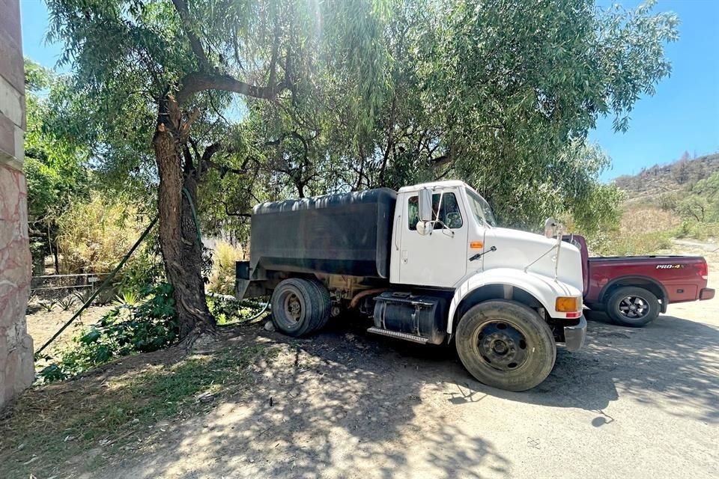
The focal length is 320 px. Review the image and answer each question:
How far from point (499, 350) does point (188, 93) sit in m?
6.05

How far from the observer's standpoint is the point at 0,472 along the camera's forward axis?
2279 millimetres

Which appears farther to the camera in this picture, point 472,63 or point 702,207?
point 702,207

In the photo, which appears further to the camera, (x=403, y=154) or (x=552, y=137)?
(x=403, y=154)

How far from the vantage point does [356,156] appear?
8211mm

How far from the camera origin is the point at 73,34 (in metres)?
4.27

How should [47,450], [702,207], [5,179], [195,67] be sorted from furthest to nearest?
[702,207] > [195,67] > [5,179] > [47,450]

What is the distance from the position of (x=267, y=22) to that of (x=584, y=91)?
187 inches

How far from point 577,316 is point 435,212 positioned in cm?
201

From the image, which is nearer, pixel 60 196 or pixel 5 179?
pixel 5 179

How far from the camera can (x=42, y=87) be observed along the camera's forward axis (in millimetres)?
9852

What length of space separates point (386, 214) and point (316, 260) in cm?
140

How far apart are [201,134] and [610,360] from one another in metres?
8.77

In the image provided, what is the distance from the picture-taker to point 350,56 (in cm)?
472

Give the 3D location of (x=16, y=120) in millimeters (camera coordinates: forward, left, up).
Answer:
(3121, 3359, 1171)

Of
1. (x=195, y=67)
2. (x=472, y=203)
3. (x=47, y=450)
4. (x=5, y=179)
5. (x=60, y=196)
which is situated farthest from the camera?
(x=60, y=196)

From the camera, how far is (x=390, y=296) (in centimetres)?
457

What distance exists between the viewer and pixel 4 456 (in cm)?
245

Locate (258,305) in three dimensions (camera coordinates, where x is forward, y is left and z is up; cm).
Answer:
(789, 250, -164)

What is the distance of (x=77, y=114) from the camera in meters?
5.06

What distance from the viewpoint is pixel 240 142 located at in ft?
24.8

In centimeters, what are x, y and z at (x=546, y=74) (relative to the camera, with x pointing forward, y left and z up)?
(445, -261, 231)

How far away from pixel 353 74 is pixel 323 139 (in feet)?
10.7
